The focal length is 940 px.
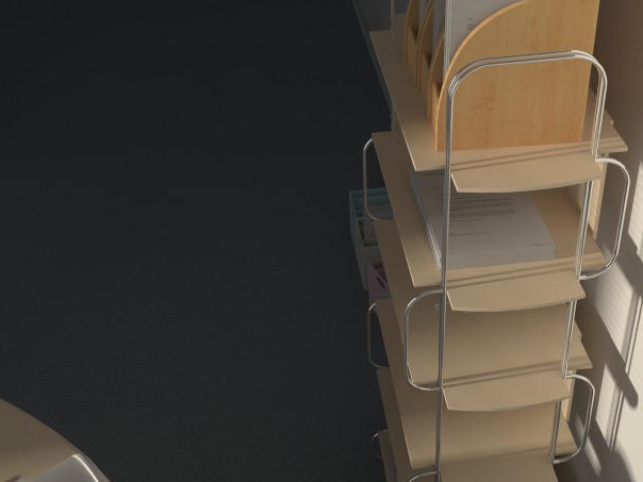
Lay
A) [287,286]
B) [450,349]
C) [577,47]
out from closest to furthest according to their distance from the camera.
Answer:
[577,47] < [450,349] < [287,286]

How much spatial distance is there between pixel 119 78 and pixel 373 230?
2.20 m

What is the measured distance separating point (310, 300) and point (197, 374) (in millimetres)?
521

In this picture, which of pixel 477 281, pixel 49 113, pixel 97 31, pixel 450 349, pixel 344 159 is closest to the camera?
pixel 477 281

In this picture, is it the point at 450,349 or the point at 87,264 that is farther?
the point at 87,264

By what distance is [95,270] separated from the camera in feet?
11.9

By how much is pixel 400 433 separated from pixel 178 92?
2.87 meters

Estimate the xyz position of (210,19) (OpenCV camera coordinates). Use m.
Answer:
(-0.66, -1.31, 5.54)

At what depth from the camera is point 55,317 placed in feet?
11.2

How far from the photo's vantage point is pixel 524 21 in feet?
4.83

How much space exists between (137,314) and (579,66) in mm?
2251

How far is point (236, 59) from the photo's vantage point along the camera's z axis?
5092 mm

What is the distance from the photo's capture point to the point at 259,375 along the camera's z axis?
3.15 metres

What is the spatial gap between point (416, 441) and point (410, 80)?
0.78 m

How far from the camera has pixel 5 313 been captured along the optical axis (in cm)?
346

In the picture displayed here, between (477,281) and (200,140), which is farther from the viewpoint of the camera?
(200,140)

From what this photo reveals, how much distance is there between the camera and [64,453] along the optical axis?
195 centimetres

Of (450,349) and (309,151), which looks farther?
(309,151)

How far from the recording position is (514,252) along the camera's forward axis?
1736 millimetres

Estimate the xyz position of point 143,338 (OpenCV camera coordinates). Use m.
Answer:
(-0.63, 0.35, 3.31)

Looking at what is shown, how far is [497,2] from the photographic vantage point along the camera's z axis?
4.81 ft

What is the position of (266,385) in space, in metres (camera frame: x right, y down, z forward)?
(-0.18, 0.47, 3.10)

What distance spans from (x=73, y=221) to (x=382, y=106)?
159 centimetres
